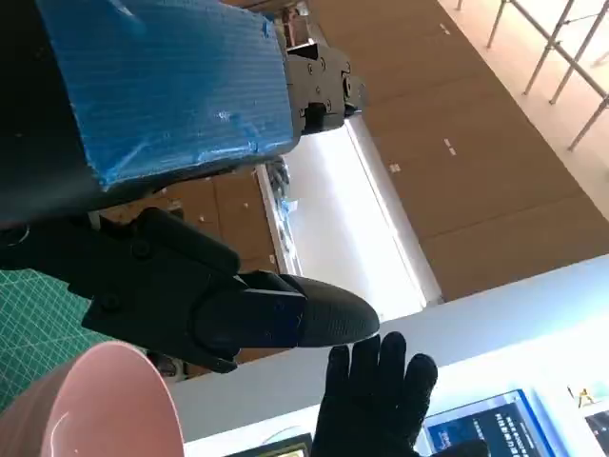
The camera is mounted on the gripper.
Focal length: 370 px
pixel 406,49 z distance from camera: 97.6 in
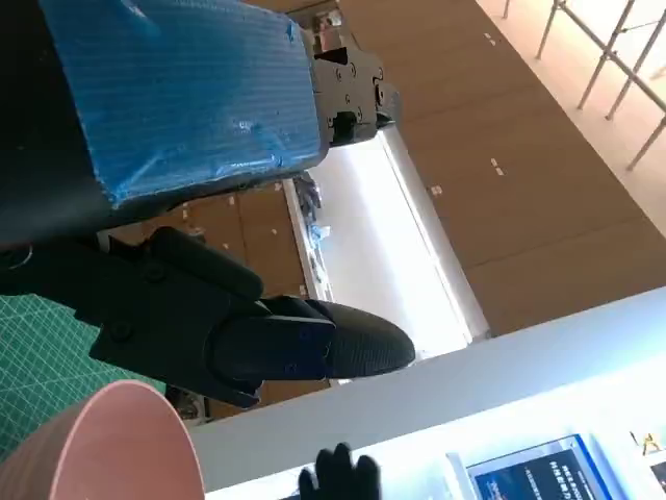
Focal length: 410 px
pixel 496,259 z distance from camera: 75.0 in
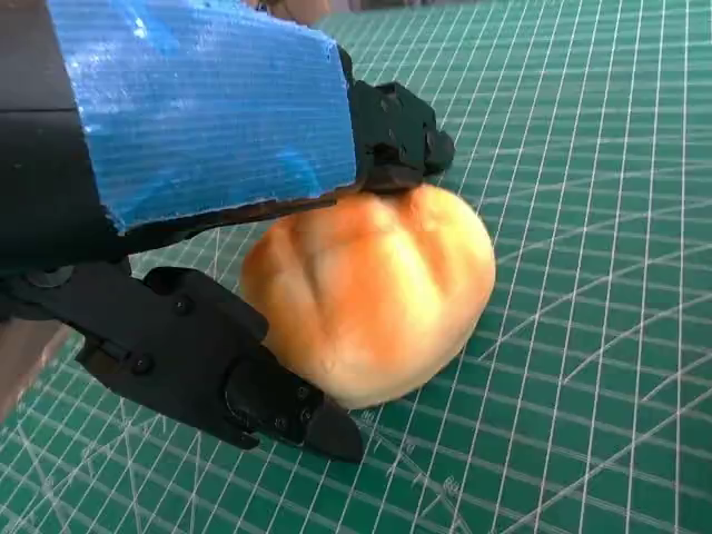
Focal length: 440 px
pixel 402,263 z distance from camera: 4.6 in
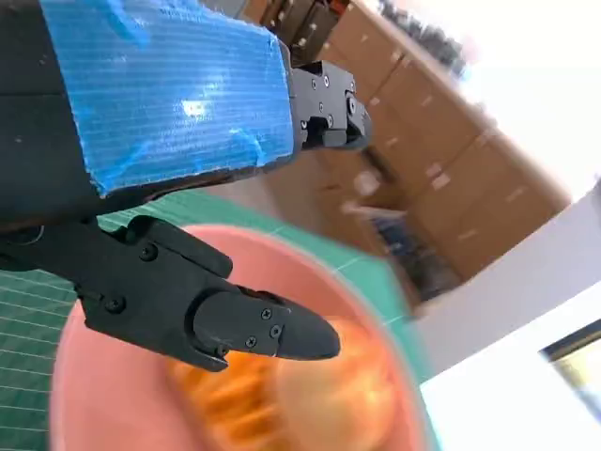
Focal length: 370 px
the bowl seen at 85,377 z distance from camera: 6.2 in
